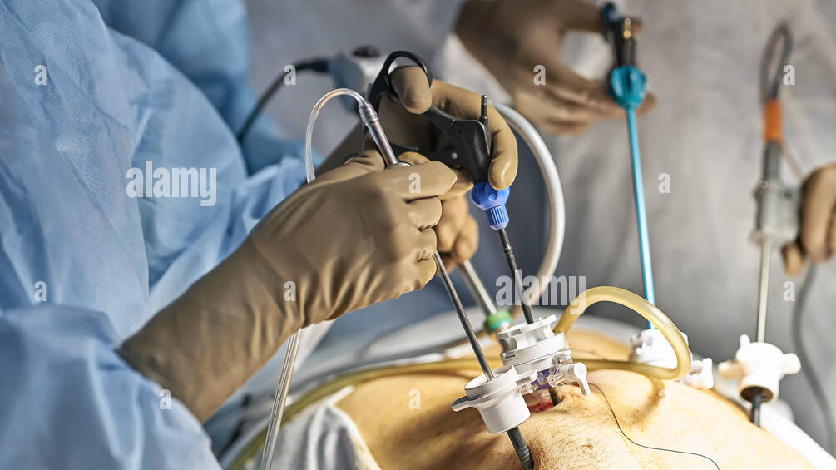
The clear plastic tubing at column 282, row 383 and the yellow tubing at column 457, row 365 are 168 mm apart.
The distance from the camera to pixel column 228, row 100 is 1169 mm.
The real-world distance between pixel column 349, row 244 and the latex surgical glove at column 294, row 275 is approximately 42 mm.
The clear plastic tubing at column 282, row 383 has a depth from the camera of 850 mm.
The camera is separated from the latex surgical glove at column 294, row 275 by 745 mm.
